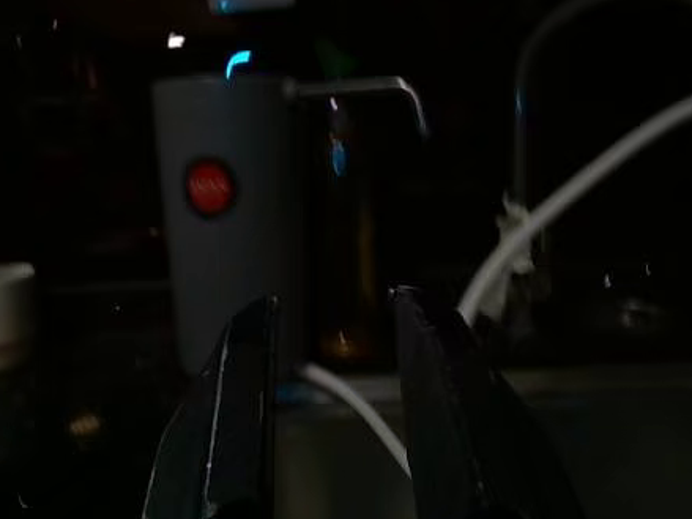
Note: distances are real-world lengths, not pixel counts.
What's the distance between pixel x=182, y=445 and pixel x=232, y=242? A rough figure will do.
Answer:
17 inches
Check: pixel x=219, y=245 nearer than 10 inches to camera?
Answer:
no
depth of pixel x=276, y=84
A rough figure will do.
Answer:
19 inches
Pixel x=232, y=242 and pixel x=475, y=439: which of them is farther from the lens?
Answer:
pixel x=232, y=242
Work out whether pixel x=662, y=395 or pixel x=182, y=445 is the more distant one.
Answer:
pixel x=662, y=395
